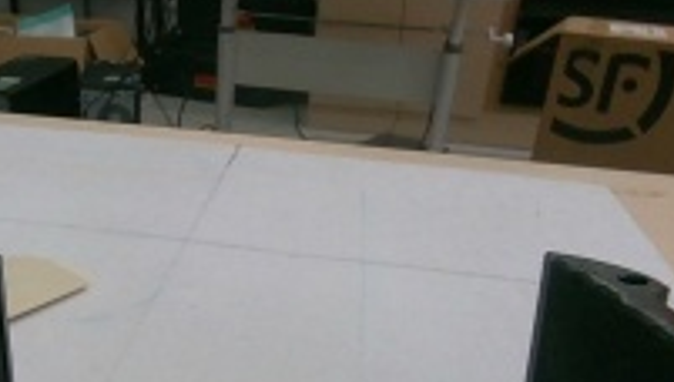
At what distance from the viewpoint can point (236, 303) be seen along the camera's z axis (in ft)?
0.854

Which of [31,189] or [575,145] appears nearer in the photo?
[31,189]

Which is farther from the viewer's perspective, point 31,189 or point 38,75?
point 38,75

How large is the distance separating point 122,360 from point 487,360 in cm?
11.8

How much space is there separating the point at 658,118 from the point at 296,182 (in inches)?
54.47

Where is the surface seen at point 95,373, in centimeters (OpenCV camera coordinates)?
(-7.3, 5.5, 20.9)

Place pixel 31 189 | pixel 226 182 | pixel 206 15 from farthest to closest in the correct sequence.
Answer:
pixel 206 15 > pixel 226 182 > pixel 31 189

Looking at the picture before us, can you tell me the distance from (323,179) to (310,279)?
11.2 centimetres

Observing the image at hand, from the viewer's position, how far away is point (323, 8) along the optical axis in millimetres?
2450

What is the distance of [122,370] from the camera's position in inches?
8.36

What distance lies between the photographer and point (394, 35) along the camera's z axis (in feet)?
7.893

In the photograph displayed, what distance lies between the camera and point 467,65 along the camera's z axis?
2.524 meters

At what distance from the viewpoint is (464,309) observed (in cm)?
27.5

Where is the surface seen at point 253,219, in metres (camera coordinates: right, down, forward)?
(-0.039, 0.013, 0.330)

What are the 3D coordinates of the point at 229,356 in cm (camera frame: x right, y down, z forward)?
(-3.4, 5.3, 22.8)

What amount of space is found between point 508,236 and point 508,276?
1.63 inches

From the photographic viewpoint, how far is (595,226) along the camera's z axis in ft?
1.198

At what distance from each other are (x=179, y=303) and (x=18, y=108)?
4.888 feet

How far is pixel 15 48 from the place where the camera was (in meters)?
2.355

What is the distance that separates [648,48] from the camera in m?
1.570

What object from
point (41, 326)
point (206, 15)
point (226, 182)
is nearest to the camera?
point (41, 326)

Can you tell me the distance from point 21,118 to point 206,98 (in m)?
2.334

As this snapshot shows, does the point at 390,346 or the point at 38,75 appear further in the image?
the point at 38,75
